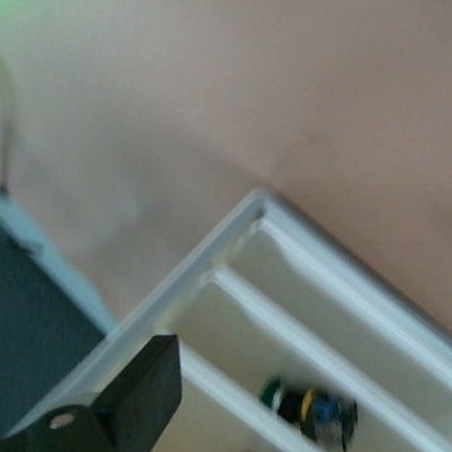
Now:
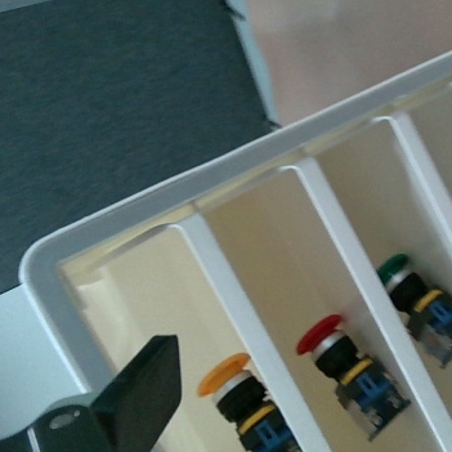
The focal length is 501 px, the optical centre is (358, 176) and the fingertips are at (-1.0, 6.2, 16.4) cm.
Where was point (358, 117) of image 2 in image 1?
[189, 286]
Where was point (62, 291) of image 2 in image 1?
out of view
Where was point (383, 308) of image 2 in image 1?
[278, 427]
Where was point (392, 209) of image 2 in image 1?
[249, 345]
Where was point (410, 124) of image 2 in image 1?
[233, 272]
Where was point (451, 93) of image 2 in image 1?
[254, 236]
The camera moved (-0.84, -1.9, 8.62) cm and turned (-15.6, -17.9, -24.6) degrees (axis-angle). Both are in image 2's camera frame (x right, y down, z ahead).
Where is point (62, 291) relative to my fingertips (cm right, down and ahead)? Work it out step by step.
In image 1: out of view, so can't triangulate
Depth ≈ 20.6 cm
Right of the camera = (x − centre x) × depth ÷ focal length = (62 − 358) × 20.6 ÷ 501 = -12.2 cm
Down from the camera = (y − centre y) × depth ÷ focal length = (291 − 176) × 20.6 ÷ 501 = 4.7 cm
Offset = (right, down, depth) − fingertips = (-12.2, 4.7, 20.6) − (-1.0, 6.2, 16.4) = (-11.2, -1.5, 4.2) cm
Between the fingers? no
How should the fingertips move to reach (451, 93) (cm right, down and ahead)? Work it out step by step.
In image 1: (254, 236)
Lens distortion: small
Without the rotation = (254, 236) rotated by (15.6, 17.9, 24.6) degrees = (422, 87)
Parallax in x = 422 − 451 = -29 px
Pixels from centre = 422 − 358 = 64 px
Depth = (focal length × move right − pixels from centre × move ahead) ÷ parallax = (501 × (-0.84) − 64 × 8.62) ÷ (-29) = (-420.84 − 551.68) ÷ (-29) = -972.52 ÷ (-29) = 33.5 cm
Right of the camera = (x − centre x) × depth ÷ focal length = (451 − 358) × 33.5 ÷ 501 = 6.2 cm
Down from the camera = (y − centre y) × depth ÷ focal length = (93 − 176) × 33.5 ÷ 501 = -5.5 cm
Offset = (right, down, depth) − fingertips = (6.2, -5.5, 33.5) − (-1.0, 6.2, 16.4) = (7.2, -11.7, 17.1) cm
Between the fingers? no
